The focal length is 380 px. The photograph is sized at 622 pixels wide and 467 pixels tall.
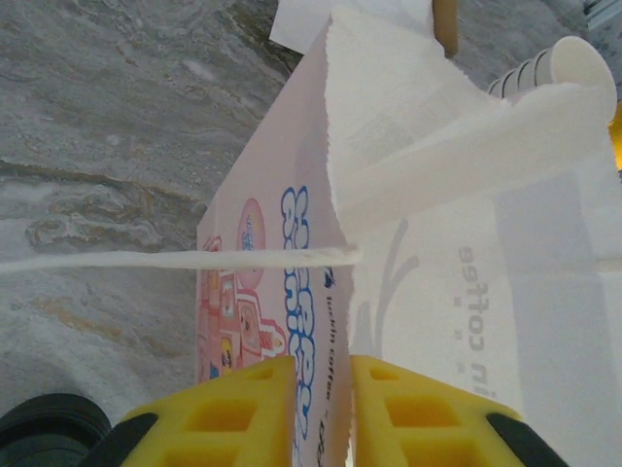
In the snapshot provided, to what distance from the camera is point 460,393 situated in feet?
0.23

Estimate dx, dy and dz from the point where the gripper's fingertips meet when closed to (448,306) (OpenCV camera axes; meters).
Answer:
(0.054, -0.005, 0.066)

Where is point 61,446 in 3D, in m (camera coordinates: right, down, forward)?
(-0.165, 0.138, 0.246)

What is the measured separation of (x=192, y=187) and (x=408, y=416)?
339mm

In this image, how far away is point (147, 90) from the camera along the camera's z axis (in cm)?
36.9

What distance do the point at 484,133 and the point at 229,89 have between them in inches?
13.12

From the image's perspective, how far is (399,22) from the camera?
473mm

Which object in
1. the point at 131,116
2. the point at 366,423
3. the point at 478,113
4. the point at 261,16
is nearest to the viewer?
the point at 366,423

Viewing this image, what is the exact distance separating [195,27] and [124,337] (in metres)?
0.32

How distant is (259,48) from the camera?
1.387 feet

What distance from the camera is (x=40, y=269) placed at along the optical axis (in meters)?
0.31

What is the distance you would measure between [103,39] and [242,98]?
0.458 ft

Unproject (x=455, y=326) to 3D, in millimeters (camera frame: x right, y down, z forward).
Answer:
(58, 38, 158)

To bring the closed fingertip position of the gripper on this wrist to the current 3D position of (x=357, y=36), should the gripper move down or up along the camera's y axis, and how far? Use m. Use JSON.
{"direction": "up", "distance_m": 0.079}

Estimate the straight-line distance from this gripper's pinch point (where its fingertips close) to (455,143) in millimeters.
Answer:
89

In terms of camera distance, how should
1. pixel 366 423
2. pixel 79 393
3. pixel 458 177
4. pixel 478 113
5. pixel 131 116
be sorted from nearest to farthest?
pixel 366 423
pixel 478 113
pixel 458 177
pixel 79 393
pixel 131 116

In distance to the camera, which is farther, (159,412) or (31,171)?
(31,171)

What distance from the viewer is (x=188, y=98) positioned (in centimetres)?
38.3

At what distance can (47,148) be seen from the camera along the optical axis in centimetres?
32.8

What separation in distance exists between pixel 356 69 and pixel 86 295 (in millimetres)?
320

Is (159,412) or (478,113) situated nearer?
(159,412)

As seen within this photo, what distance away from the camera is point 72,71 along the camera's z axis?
346 millimetres

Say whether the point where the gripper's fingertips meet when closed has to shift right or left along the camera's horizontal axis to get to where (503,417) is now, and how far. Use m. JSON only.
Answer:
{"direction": "right", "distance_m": 0.029}

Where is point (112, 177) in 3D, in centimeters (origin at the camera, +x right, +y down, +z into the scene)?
(-18.5, -5.1, 34.4)

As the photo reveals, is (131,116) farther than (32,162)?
Yes

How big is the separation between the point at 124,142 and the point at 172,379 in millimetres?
221

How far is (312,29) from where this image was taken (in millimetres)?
387
